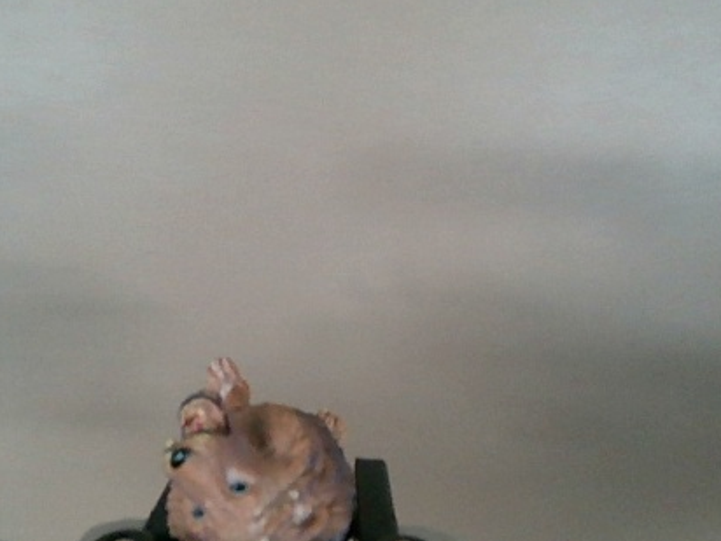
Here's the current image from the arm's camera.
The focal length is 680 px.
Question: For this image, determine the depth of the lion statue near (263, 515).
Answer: 11.4 cm.

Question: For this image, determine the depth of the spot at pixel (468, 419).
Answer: 37.1 cm.

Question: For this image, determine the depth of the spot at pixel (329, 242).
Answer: 34.3 cm.

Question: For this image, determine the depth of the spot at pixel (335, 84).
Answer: 32.6 cm.

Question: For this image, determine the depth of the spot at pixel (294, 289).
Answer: 34.7 cm.

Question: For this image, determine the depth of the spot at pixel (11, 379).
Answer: 34.6 cm.

